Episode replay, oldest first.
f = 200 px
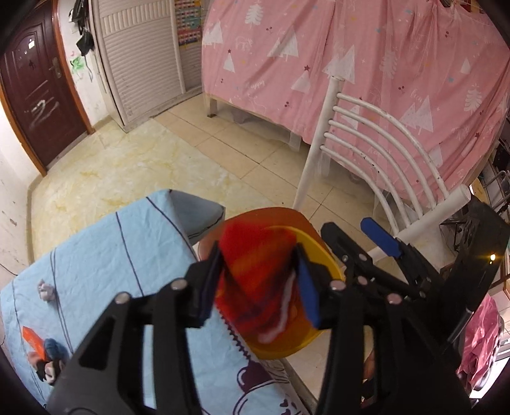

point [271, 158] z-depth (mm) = 1387
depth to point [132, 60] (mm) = 1117
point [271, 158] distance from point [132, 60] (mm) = 1549
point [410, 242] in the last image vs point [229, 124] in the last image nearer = point [410, 242] in the last image
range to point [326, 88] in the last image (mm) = 913
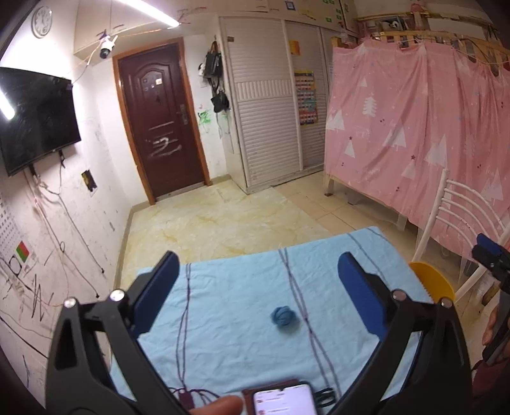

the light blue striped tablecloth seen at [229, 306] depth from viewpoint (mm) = 302
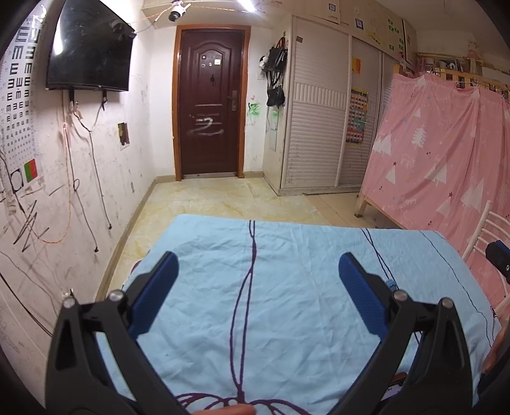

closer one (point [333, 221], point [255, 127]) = point [333, 221]
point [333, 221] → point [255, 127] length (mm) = 1459
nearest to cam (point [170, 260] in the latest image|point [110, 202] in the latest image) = point [170, 260] in the latest image
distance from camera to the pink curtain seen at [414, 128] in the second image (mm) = 964
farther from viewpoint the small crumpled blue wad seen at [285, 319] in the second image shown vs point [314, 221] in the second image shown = point [314, 221] in the second image shown
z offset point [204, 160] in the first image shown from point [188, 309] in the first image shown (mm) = 1276
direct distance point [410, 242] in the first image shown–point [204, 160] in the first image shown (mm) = 1304
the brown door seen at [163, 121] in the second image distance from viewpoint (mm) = 2058
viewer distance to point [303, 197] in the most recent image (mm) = 2179
